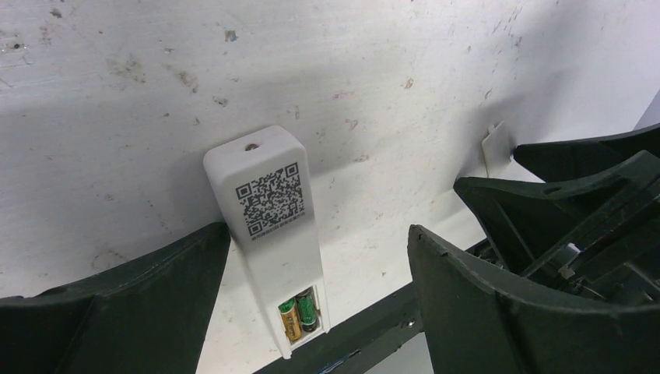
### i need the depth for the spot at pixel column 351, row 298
Around 0.261 m

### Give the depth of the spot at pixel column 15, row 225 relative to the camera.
Around 0.105 m

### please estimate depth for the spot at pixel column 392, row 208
Around 0.225 m

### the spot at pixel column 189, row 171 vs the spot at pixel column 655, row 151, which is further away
The spot at pixel column 655, row 151

